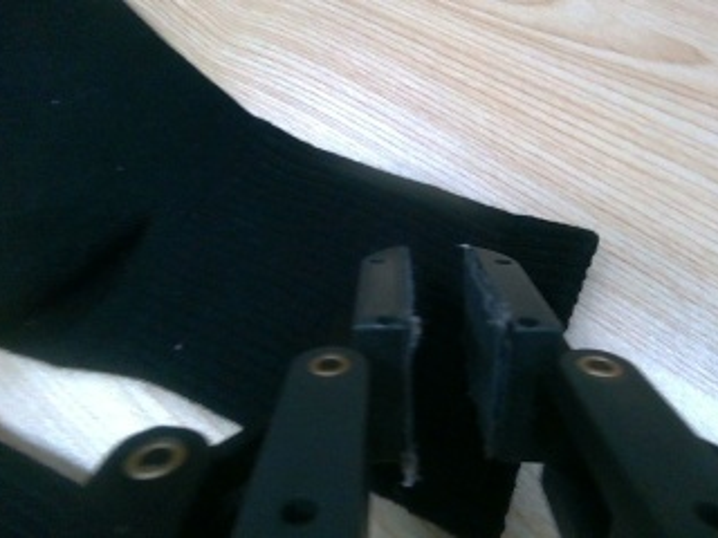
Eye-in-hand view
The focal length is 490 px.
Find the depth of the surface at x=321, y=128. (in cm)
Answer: 14.5 cm.
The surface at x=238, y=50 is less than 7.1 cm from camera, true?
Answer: No.
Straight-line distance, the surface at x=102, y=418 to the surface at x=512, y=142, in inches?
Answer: 5.0 in.
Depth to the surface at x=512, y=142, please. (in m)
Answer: 0.137 m.
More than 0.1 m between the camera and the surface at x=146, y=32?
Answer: Yes.
